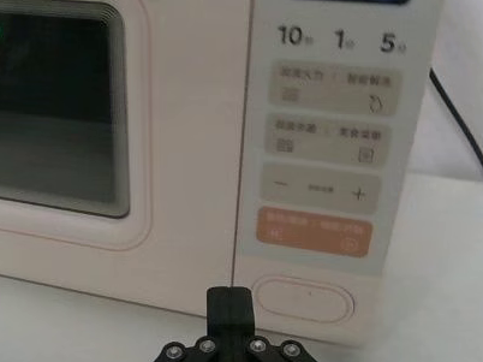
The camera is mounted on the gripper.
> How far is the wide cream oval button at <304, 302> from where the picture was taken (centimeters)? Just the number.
26.8
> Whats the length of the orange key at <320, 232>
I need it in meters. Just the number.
0.058
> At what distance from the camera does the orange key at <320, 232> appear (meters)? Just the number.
0.249
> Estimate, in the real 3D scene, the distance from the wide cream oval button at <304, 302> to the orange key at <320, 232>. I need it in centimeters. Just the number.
4.8
